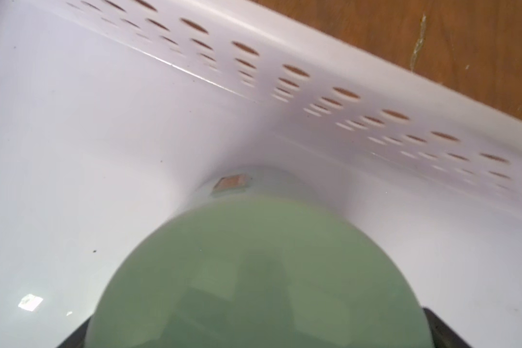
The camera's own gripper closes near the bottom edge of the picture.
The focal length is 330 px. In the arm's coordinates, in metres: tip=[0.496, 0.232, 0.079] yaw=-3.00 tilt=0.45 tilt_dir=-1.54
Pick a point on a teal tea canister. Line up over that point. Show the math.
Teal tea canister: at (258, 332)
Spot straight below the gripper: (266, 330)
Offset right in the picture ≈ -0.003 m
Offset up in the picture ≈ 0.017 m
Picture right, in the arm's axes = (cos(yaw), sin(yaw)) = (cos(-3.00), sin(-3.00)) = (-0.990, -0.141)
Picture up, in the arm's axes = (-sin(yaw), cos(yaw)) = (0.141, -0.990)
Move = offset right × picture right + offset up × picture up = -0.003 × (-0.990, -0.141) + 0.017 × (0.141, -0.990) = (0.005, -0.016) m
Goal = tip + move = (0.496, 0.232) + (0.005, -0.016) = (0.501, 0.216) m
Distance to move = √(0.005² + (-0.016)²) = 0.017 m
Lined up already (within 0.02 m)? 0.017 < 0.02, so yes
